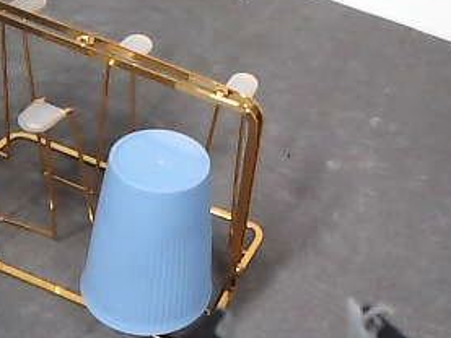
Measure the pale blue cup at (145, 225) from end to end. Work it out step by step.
Real size ≈ 12.3 cm
Edges: (145, 130), (145, 333)
Size in the image = 333 - 130 = 203 px
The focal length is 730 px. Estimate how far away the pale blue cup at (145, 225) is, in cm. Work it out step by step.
Distance = focal length × real size / size in the image = 730 × 12.3 / 203 = 44.2 cm
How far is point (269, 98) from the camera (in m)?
0.696
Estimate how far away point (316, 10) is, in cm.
82.3
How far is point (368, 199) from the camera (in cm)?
62.5
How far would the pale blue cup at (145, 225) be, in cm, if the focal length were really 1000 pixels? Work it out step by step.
Distance = focal length × real size / size in the image = 1000 × 12.3 / 203 = 60.6 cm
